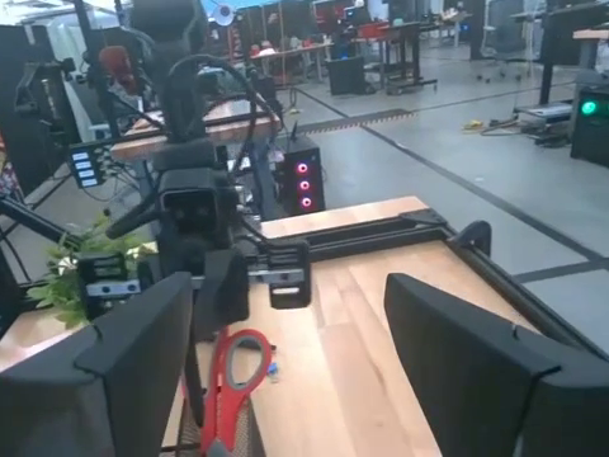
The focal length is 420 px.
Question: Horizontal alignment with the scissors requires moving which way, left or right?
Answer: left

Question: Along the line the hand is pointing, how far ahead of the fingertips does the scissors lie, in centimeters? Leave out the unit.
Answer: 15.8

